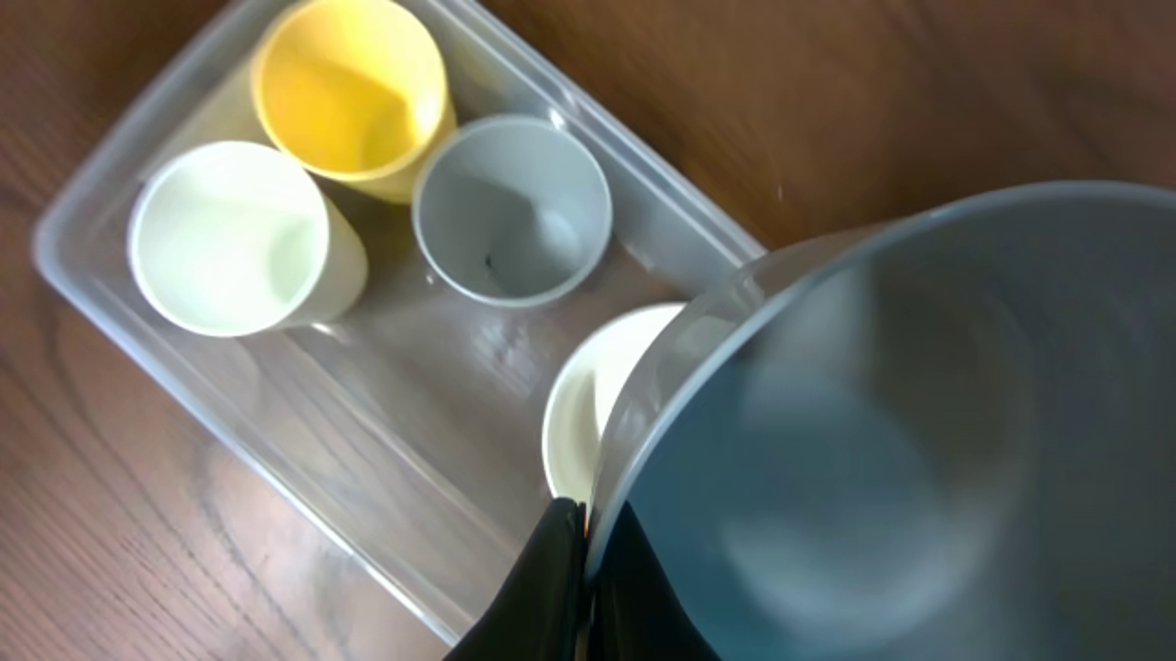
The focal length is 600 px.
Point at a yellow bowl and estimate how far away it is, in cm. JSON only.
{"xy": [353, 107], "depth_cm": 28.8}
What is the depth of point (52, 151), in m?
0.318
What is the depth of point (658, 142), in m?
0.326
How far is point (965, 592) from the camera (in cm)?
13.4
